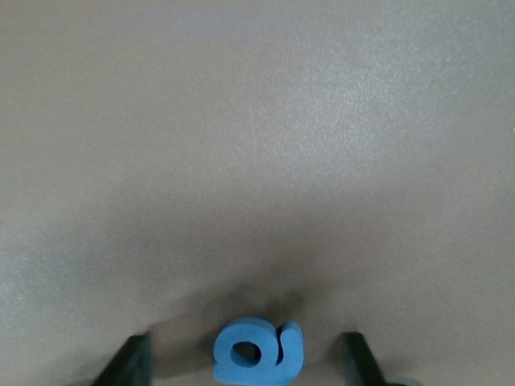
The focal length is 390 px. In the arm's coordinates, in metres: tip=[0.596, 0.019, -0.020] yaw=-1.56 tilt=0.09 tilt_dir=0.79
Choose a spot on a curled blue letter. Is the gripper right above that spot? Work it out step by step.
Curled blue letter: at (278, 367)
Going straight down, the gripper lands at: (247, 344)
Offset right in the picture: about 0.014 m
Offset up in the picture: about 0.001 m
Picture right, in the arm's axes = (cos(yaw), sin(yaw)) = (cos(-1.56), sin(-1.56)) = (0.011, -1.000)
Picture up, in the arm's axes = (-sin(yaw), cos(yaw)) = (1.000, 0.011)
Move = offset right * picture right + offset up * picture up = 0.014 * (0.011, -1.000) + 0.001 * (1.000, 0.011) = (0.001, -0.014) m
Goal = tip + move = (0.596, 0.019) + (0.001, -0.014) = (0.597, 0.005) m
Distance to move = sqrt(0.001^2 + (-0.014)^2) = 0.014 m
Lined up (within 0.02 m)? 0.014 < 0.02, so yes
